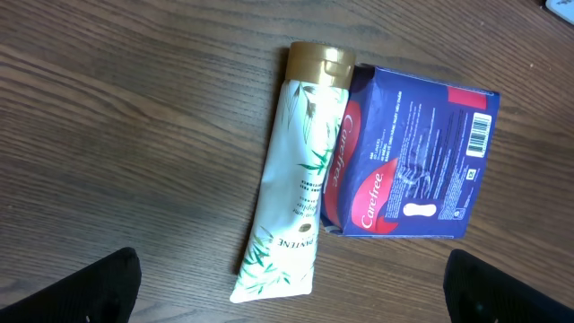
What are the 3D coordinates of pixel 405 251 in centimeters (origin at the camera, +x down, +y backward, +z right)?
(9.1, -29.7, 12.0)

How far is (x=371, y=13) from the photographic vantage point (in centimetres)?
23.8

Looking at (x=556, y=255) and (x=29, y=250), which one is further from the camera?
(x=556, y=255)

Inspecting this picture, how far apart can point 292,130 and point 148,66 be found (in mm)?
114

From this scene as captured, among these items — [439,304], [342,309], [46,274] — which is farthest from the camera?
[439,304]

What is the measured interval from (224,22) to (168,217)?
0.512ft

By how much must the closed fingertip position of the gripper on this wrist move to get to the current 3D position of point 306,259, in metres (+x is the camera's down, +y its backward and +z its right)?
(0.043, -0.136, 0.015)

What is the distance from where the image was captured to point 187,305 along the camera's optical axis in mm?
252

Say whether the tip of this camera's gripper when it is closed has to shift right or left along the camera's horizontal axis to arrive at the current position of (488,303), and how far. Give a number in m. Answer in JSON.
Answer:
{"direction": "right", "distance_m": 0.052}

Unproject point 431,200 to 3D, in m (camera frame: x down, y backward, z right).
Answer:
(0.029, -0.220, 0.109)

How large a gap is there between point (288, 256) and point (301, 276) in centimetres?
2.8

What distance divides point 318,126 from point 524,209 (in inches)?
11.36

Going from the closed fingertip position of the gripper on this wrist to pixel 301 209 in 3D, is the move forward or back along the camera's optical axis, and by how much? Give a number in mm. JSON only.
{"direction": "forward", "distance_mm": 115}

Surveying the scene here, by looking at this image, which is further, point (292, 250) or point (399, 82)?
point (292, 250)

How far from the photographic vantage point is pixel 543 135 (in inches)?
12.18

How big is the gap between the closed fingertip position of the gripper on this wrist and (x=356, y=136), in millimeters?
125

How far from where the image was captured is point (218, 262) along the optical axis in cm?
25.1

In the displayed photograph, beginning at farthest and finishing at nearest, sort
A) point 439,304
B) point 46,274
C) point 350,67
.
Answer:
1. point 439,304
2. point 46,274
3. point 350,67

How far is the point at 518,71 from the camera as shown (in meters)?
0.285

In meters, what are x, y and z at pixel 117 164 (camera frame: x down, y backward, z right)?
(0.001, -0.216, -0.127)

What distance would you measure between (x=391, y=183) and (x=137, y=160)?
188 millimetres

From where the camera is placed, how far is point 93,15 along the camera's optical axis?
0.193m

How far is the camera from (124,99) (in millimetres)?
208

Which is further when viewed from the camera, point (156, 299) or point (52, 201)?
point (156, 299)

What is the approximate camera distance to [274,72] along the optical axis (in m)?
0.229

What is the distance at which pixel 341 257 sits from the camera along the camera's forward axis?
0.279 m

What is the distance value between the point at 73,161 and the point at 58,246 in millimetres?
67
